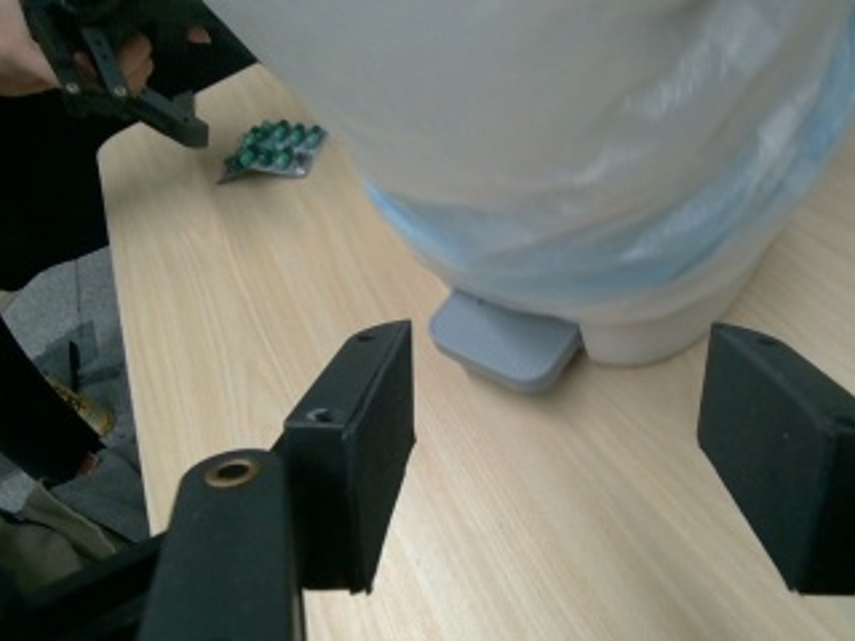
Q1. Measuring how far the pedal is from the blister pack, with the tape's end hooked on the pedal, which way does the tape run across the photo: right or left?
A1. Left.

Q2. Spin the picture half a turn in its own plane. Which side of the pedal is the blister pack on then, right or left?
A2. Right.

